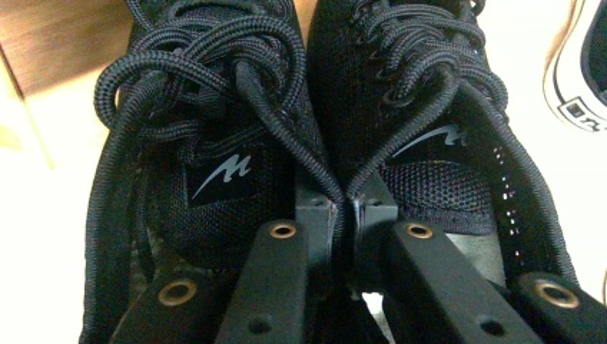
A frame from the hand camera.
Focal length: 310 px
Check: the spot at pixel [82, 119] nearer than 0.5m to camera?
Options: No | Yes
Yes
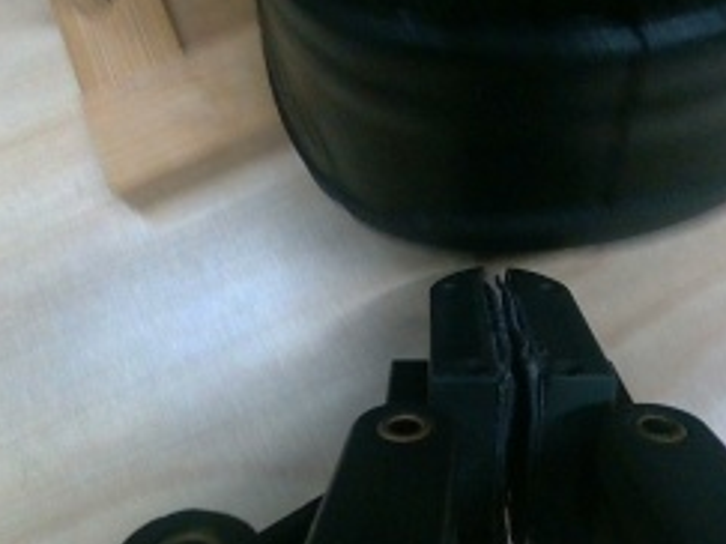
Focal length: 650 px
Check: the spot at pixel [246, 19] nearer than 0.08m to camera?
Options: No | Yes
No
